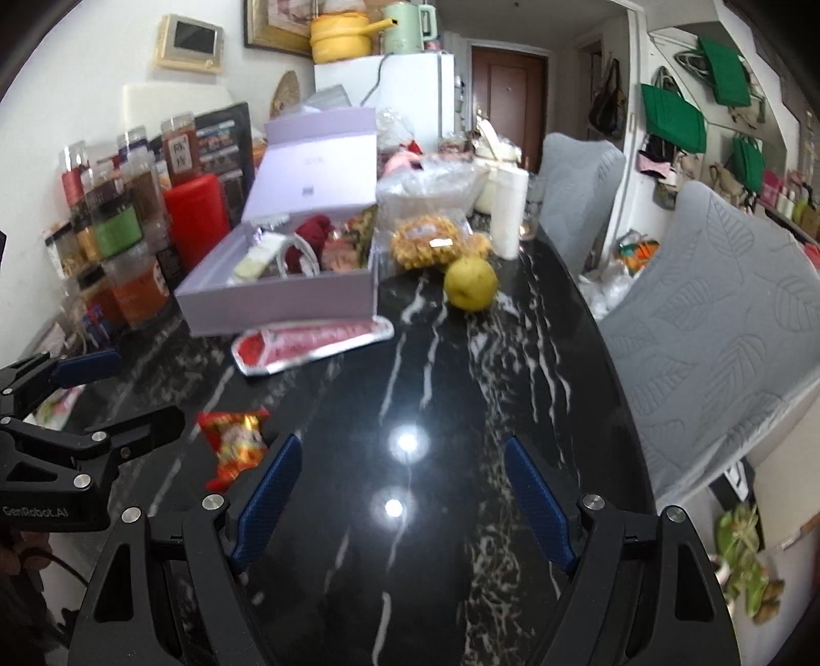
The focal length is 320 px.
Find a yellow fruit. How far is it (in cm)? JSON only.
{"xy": [471, 283], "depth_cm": 29.4}
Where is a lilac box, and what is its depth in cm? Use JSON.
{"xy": [320, 158], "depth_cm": 47.8}
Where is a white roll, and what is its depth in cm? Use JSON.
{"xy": [511, 179], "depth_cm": 35.4}
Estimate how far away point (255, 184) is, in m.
0.46
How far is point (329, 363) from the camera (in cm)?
27.6
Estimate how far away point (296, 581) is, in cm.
14.0
